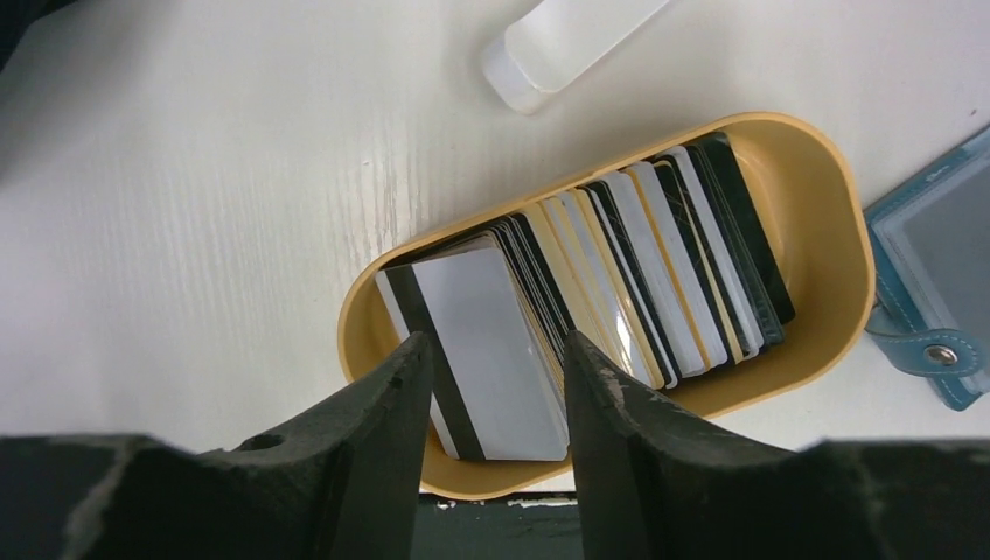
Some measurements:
Along the approach vector, what's the offset from the TCP to the card holder seen at (929, 239) (centimeters)? 6.6 centimeters along the approach axis.
How much do the fingers need to go left or right to get in line with the card holder seen at (929, 239) (centimeters)? 18.3 centimeters right, roughly.
